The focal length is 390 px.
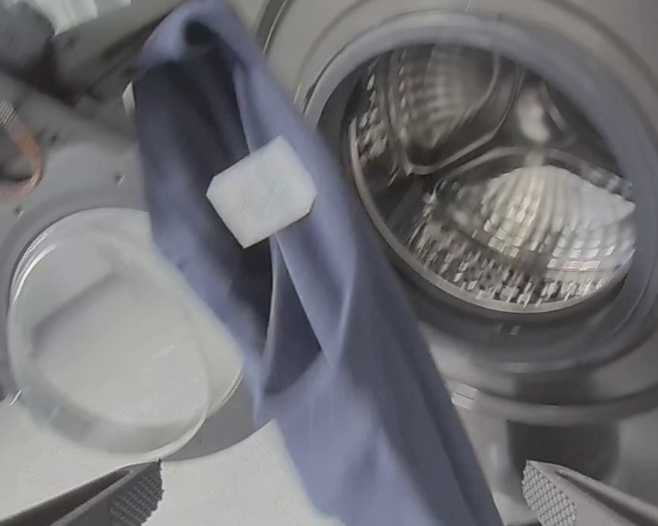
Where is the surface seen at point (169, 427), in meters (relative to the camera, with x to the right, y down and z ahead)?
(-0.214, 0.220, 0.476)

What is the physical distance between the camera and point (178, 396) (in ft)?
1.548

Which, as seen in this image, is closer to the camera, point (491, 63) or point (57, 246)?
point (57, 246)

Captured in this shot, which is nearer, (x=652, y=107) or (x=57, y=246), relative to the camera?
(x=652, y=107)

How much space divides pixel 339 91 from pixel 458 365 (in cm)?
29.3

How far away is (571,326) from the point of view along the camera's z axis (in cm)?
30.3

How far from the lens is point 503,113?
0.488m

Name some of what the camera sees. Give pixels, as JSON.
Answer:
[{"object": "T-shirt", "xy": [335, 326]}]

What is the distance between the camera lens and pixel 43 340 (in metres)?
0.413

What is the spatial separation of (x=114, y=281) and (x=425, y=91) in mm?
504

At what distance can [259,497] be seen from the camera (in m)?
0.697

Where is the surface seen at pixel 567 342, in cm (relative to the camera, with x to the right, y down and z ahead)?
(19.7, 6.5, 28.7)

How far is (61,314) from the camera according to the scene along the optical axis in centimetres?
40.7

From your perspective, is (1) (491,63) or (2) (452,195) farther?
(2) (452,195)

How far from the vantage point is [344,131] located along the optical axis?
38.9 centimetres

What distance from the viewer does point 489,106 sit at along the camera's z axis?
498mm

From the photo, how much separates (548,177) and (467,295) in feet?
0.761

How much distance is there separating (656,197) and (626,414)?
0.653ft
